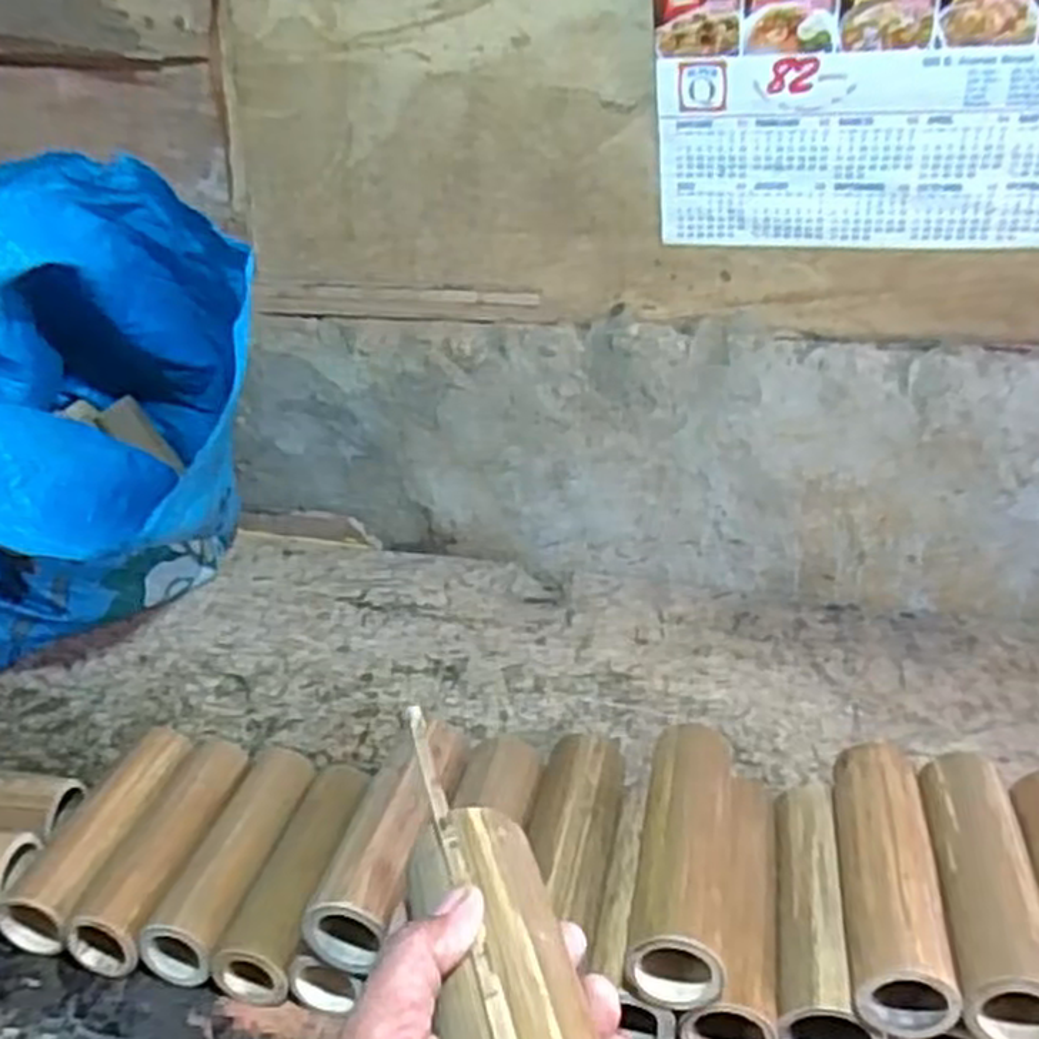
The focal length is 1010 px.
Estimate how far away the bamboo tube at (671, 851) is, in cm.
59.5
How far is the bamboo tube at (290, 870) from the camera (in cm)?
71.4
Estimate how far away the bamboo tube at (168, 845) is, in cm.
73.2
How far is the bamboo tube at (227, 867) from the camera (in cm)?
72.5
